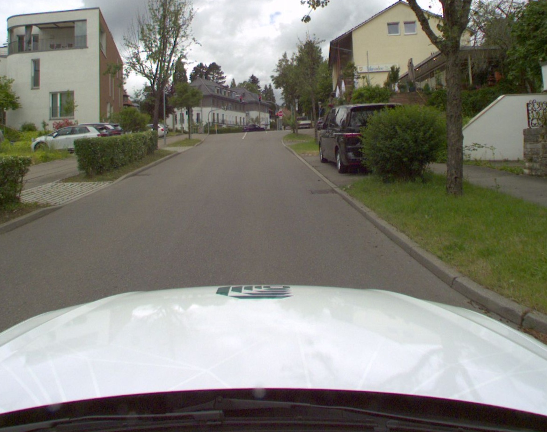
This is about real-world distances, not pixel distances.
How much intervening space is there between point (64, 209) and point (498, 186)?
8033mm

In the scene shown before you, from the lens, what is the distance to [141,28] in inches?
846

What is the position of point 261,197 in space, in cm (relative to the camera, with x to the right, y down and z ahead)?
(-26, -38, 911)

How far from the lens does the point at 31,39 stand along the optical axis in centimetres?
3899

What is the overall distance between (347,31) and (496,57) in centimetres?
1439

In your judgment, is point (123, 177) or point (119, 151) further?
point (119, 151)

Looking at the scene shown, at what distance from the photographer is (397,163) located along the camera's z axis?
9.18 metres

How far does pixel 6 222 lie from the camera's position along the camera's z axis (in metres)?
7.02

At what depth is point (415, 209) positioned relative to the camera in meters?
6.72

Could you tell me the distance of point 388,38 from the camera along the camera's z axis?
3815 cm

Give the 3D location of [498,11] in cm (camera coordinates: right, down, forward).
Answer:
(1168, -1037, 2251)

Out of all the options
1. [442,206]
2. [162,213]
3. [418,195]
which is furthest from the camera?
[162,213]

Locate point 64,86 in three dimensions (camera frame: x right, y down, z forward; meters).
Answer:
(-17.73, -10.57, 35.92)

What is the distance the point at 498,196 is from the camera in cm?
738

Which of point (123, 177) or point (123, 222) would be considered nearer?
point (123, 222)

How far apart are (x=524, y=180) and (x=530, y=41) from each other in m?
9.58

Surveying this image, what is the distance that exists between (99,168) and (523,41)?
55.9 feet

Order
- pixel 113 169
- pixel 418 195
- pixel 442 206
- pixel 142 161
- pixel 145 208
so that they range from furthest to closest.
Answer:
pixel 142 161, pixel 113 169, pixel 145 208, pixel 418 195, pixel 442 206

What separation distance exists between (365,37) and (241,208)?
35023mm

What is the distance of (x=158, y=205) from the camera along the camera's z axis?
28.3 ft

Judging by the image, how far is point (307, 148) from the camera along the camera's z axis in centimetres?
2032

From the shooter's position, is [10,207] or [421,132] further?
[421,132]

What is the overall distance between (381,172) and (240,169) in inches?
232
